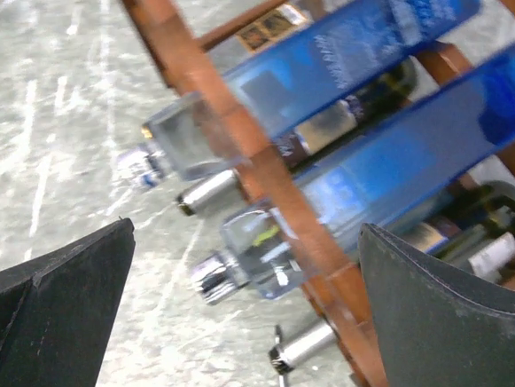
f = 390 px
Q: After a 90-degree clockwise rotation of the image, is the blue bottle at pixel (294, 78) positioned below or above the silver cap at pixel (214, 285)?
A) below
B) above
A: A) below
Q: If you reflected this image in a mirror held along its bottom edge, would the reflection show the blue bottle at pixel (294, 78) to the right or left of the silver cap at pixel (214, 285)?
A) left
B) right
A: B) right
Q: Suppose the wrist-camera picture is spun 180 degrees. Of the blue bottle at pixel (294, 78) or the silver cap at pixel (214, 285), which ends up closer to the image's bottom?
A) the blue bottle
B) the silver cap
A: A) the blue bottle
